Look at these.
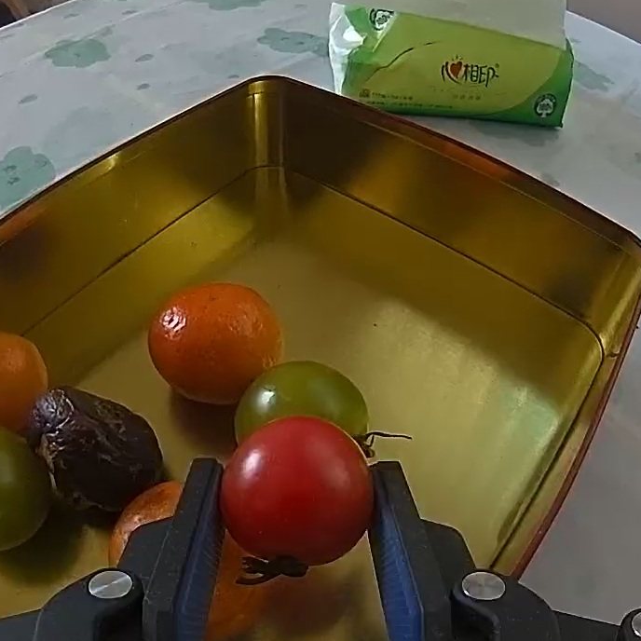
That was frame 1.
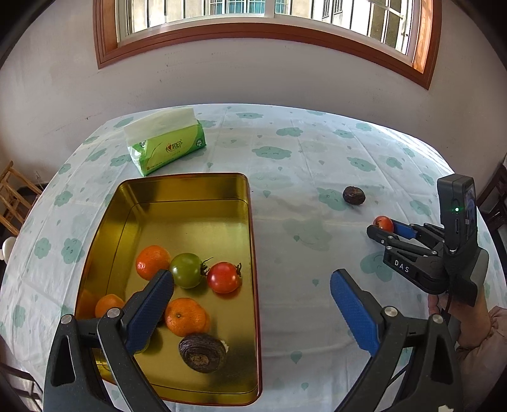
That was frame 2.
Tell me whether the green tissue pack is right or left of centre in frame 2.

Left

